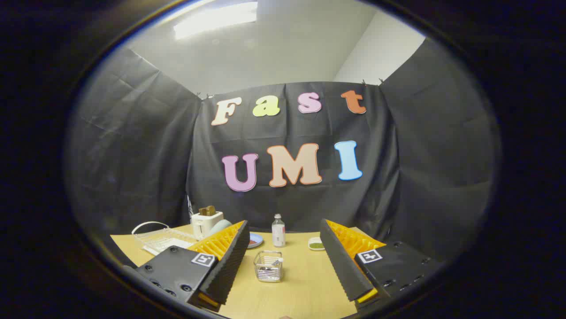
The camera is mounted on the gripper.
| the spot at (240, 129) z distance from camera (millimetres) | 1083 |
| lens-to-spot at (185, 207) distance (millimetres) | 901 |
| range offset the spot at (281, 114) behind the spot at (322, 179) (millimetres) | 162 |
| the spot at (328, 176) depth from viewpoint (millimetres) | 918 |
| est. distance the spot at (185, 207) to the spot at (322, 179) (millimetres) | 1074 |
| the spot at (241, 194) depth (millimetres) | 990 |
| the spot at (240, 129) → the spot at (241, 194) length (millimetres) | 578 |
